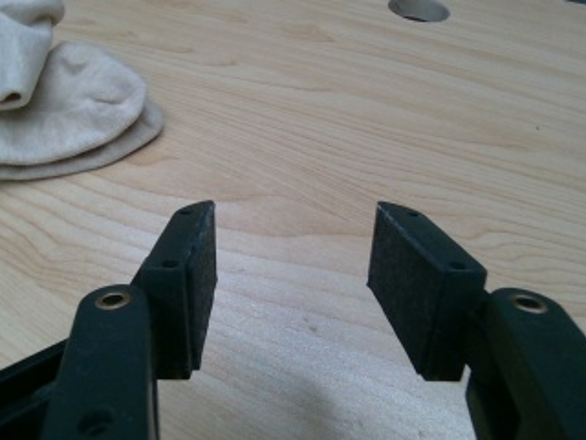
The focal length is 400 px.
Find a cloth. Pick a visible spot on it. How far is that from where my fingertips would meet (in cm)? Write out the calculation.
Where the fingertips would meet: at (292, 250), depth ≈ 11.2 cm
Cloth: at (88, 121), depth ≈ 18.8 cm
Forward = object depth − fingertip depth = 18.8 − 11.2 = 7.6 cm
Right of the fingertips ≈ -9.0 cm
Down from the fingertips ≈ -5.5 cm
Total distance = √(forward² + right² + down²) = √(7.6² + (-9.0)² + (-5.5)²) = 13.0 cm
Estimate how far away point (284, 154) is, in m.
0.20
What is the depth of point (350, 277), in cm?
15.5
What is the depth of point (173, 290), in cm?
7.4
